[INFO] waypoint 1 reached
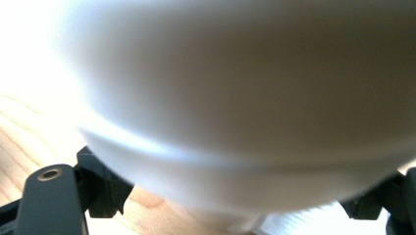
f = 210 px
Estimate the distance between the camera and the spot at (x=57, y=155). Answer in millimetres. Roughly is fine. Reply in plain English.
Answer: The depth is 153 mm.
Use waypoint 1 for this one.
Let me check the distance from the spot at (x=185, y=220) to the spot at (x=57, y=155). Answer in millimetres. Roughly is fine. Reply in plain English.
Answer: The distance is about 105 mm.
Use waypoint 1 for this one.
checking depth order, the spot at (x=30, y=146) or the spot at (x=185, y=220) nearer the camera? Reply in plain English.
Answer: Pretty sure it's the spot at (x=185, y=220).
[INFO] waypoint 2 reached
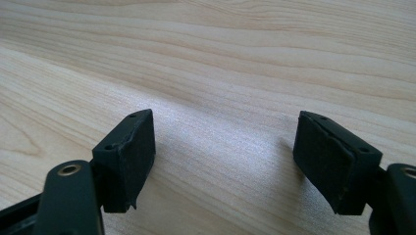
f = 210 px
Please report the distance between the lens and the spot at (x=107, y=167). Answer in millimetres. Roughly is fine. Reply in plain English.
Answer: Around 62 mm.
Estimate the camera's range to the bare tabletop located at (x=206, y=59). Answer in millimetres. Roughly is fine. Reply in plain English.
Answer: I'd estimate 134 mm.
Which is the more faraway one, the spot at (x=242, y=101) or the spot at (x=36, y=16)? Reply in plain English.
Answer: The spot at (x=36, y=16) is more distant.
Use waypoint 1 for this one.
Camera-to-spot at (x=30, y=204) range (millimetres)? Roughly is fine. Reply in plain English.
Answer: About 50 mm from the camera.
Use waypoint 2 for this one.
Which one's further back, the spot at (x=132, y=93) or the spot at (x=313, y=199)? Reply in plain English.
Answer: The spot at (x=132, y=93) is further away.
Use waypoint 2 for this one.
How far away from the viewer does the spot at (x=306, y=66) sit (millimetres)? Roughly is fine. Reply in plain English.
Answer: The camera is 132 mm from the spot at (x=306, y=66).
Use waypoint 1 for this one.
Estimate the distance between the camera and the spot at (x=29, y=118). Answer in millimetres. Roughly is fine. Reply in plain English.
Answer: Roughly 173 mm from the viewpoint.
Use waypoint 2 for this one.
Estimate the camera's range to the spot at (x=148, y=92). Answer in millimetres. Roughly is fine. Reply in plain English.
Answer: 122 mm from the camera.
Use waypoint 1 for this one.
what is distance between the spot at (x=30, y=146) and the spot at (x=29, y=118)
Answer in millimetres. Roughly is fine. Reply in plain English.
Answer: Close to 29 mm.
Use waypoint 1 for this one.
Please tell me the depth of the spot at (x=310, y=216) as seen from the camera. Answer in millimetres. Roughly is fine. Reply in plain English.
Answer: Close to 113 mm.
